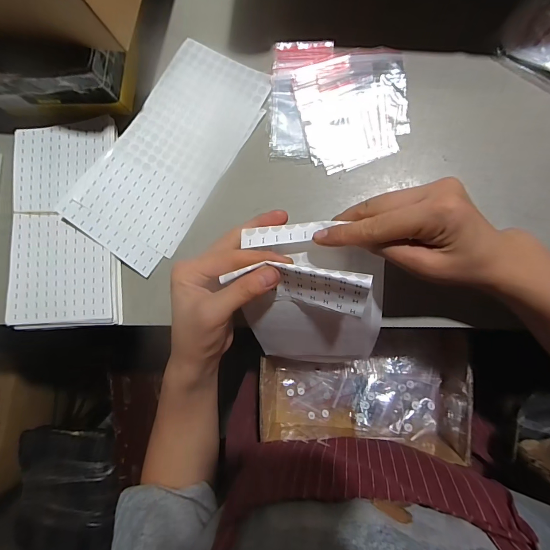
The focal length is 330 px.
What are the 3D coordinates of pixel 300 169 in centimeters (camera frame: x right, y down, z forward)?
(2.8, -11.5, 35.6)

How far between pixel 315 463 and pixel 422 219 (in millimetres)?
241

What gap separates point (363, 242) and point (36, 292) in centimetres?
36.7

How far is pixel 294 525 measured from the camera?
248 mm

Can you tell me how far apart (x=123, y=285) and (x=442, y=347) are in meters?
0.418

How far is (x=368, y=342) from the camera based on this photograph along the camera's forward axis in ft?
1.174

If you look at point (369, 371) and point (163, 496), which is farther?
point (369, 371)

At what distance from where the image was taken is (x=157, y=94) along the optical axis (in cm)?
38.2

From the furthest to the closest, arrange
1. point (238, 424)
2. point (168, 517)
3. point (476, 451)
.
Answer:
point (238, 424)
point (476, 451)
point (168, 517)

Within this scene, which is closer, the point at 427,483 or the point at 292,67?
the point at 427,483

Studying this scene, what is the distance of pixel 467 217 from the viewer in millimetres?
218

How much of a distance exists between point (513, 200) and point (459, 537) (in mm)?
294

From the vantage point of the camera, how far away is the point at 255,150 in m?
0.364

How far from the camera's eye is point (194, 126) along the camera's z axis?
37.7cm

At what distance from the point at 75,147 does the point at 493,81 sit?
46.7cm

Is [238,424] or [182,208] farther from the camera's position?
[238,424]

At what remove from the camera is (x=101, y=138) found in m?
0.381

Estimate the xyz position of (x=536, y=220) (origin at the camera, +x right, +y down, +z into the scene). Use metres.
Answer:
(0.257, -0.053, 0.320)

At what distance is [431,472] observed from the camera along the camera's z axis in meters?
0.288

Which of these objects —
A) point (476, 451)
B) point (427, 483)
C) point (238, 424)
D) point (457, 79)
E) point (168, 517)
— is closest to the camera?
point (427, 483)

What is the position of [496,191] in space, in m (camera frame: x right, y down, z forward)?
(0.220, -0.082, 0.324)

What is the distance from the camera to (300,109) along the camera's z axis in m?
0.354

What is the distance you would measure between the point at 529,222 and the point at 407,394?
262 mm
